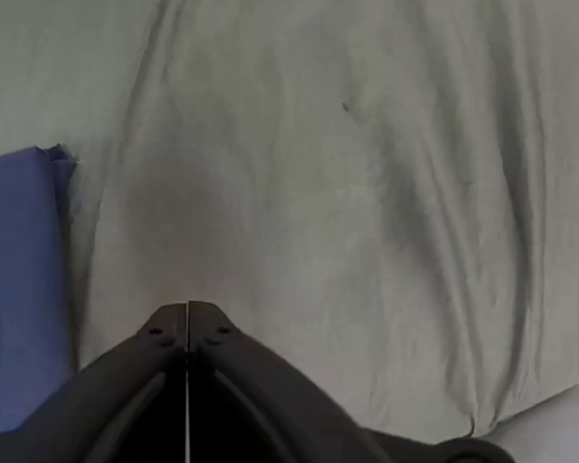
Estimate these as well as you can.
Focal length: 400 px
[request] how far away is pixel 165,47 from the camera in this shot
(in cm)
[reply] ~25.3 centimeters
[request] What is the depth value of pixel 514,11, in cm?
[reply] ~23.1 centimeters
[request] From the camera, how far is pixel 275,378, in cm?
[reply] ~8.2 centimeters
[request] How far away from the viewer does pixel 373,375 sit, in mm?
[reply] ~182 millimeters
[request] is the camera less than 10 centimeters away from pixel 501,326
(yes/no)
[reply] no
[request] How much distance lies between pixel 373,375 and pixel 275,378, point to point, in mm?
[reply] ~114 millimeters
